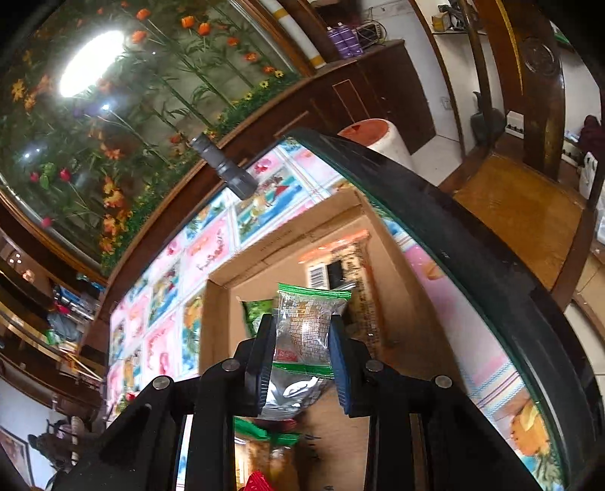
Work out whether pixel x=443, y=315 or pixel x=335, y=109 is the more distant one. pixel x=335, y=109
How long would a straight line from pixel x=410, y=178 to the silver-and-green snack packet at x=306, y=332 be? 8.5 inches
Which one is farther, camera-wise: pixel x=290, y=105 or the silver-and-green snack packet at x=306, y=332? pixel x=290, y=105
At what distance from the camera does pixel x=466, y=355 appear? 4.7 inches
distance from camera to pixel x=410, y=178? 9.2 inches
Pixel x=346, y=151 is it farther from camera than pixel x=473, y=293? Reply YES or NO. YES
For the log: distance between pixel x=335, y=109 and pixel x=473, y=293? 50.1 inches
